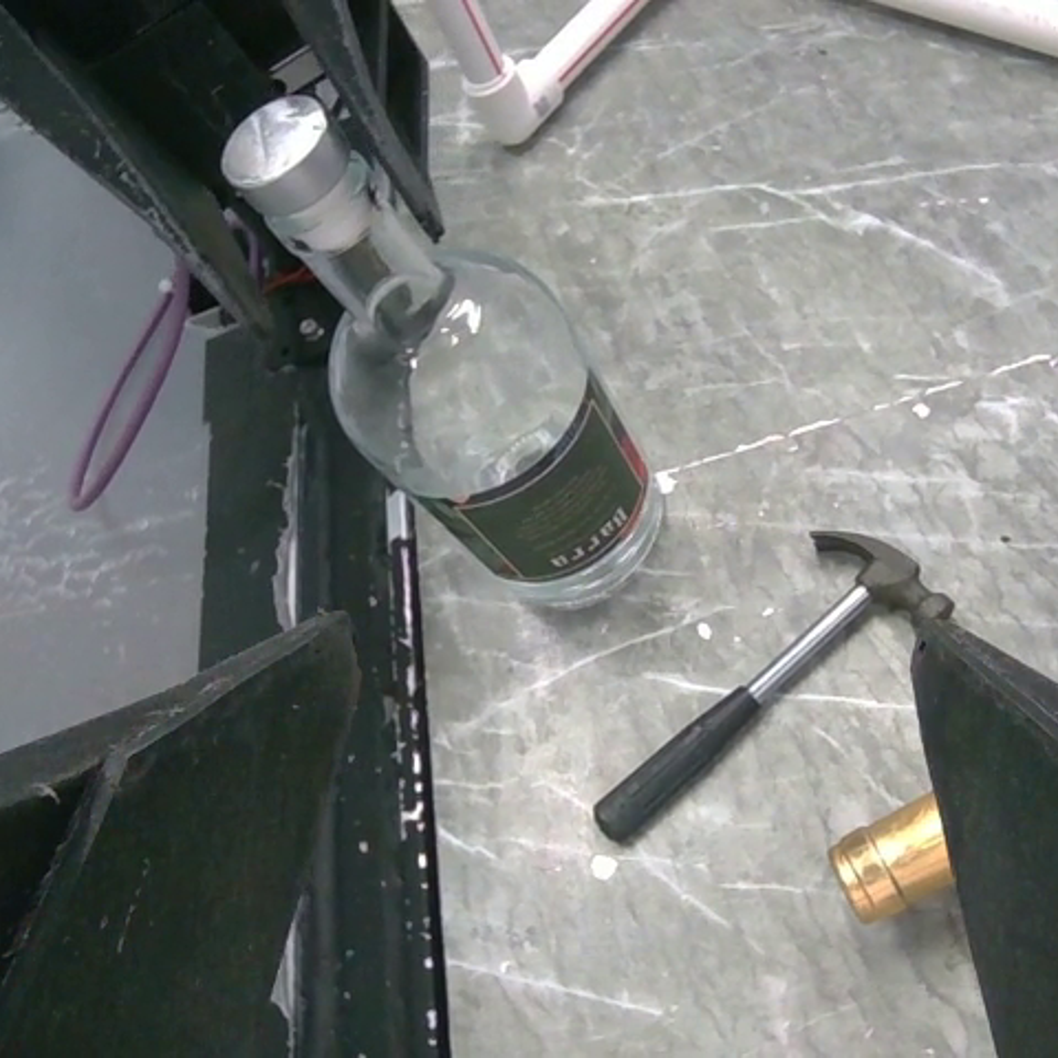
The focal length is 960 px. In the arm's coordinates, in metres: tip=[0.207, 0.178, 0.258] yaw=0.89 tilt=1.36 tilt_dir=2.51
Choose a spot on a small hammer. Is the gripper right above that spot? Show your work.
Small hammer: pixel (697, 748)
Spot straight below the gripper: (822, 872)
Offset right in the picture ≈ -0.046 m
Offset up in the picture ≈ 0.049 m
Picture right, in the arm's axes = (cos(yaw), sin(yaw)) = (cos(0.89), sin(0.89)) = (0.629, 0.777)
Picture up, in the arm's axes = (-sin(yaw), cos(yaw)) = (-0.777, 0.629)
Move = offset right * picture right + offset up * picture up = -0.046 * (0.629, 0.777) + 0.049 * (-0.777, 0.629) = (-0.067, -0.005) m
New position = tip + move = (0.207, 0.178) + (-0.067, -0.005) = (0.140, 0.173) m
Distance to move = sqrt((-0.067)^2 + (-0.005)^2) = 0.067 m
Lined up (within 0.02 m)? 0.067 >= 0.02, so no
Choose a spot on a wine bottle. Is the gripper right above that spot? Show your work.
Wine bottle: pixel (474, 408)
Spot straight below the gripper: (822, 872)
Offset right in the picture ≈ -0.087 m
Offset up in the picture ≈ 0.129 m
Picture right, in the arm's axes = (cos(yaw), sin(yaw)) = (cos(0.89), sin(0.89)) = (0.629, 0.777)
Picture up, in the arm's axes = (-sin(yaw), cos(yaw)) = (-0.777, 0.629)
Move = offset right * picture right + offset up * picture up = -0.087 * (0.629, 0.777) + 0.129 * (-0.777, 0.629) = (-0.155, 0.014) m
New position = tip + move = (0.207, 0.178) + (-0.155, 0.014) = (0.052, 0.192) m
Distance to move = sqrt((-0.155)^2 + 0.014^2) = 0.156 m
Lined up (within 0.02 m)? 0.156 >= 0.02, so no
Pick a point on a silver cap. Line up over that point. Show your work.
Silver cap: pixel (281, 159)
Spot straight below the gripper: (822, 872)
Offset right in the picture ≈ -0.104 m
Offset up in the picture ≈ 0.150 m
Picture right, in the arm's axes = (cos(yaw), sin(yaw)) = (cos(0.89), sin(0.89)) = (0.629, 0.777)
Picture up, in the arm's axes = (-sin(yaw), cos(yaw)) = (-0.777, 0.629)
Move = offset right * picture right + offset up * picture up = -0.104 * (0.629, 0.777) + 0.150 * (-0.777, 0.629) = (-0.182, 0.014) m
New position = tip + move = (0.207, 0.178) + (-0.182, 0.014) = (0.025, 0.192) m
Distance to move = sqrt((-0.182)^2 + 0.014^2) = 0.183 m
Lined up already (within 0.02 m)? 0.183 >= 0.02, so no
